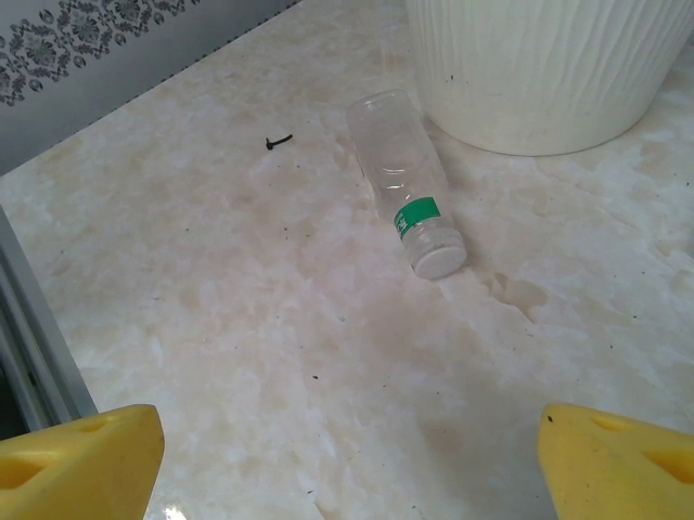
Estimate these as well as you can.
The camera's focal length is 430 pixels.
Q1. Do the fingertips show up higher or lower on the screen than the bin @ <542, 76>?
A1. lower

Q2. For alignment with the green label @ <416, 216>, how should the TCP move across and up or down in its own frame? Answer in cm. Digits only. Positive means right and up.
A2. (4.9, -2.8)

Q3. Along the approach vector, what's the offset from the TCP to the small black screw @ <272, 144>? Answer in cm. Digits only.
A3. 38.1

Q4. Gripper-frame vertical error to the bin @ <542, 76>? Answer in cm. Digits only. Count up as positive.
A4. 6.2

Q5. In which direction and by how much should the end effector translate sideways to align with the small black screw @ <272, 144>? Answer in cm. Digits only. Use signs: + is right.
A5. -7.6

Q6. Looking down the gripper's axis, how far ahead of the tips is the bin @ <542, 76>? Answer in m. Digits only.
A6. 0.265

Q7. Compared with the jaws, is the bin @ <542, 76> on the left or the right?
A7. right

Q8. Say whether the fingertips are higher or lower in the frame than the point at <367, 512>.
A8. higher

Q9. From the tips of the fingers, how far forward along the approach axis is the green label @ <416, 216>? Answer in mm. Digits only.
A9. 217

